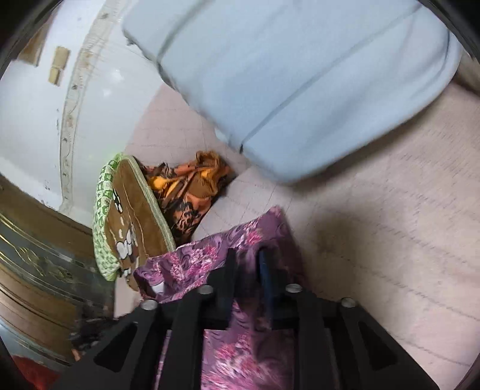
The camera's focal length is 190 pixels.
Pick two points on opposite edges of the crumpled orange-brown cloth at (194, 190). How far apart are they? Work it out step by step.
Real size ≈ 14.2 cm
Edges: (159, 207), (234, 172)
Size in pixels = √((234 - 159)² + (207 - 172)²) = 83 px
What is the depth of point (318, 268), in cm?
14.0
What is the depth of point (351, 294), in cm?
10.9
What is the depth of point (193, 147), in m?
0.280
